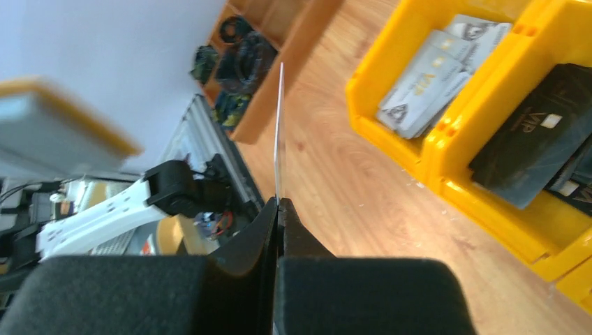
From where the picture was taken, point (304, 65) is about 49.5cm away.
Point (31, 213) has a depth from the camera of 67.8cm.
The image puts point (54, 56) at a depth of 56.5cm.
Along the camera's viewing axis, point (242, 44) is 52.2cm out.
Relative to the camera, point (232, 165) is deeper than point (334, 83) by 15.4cm.
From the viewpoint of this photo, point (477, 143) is 27.4cm away.
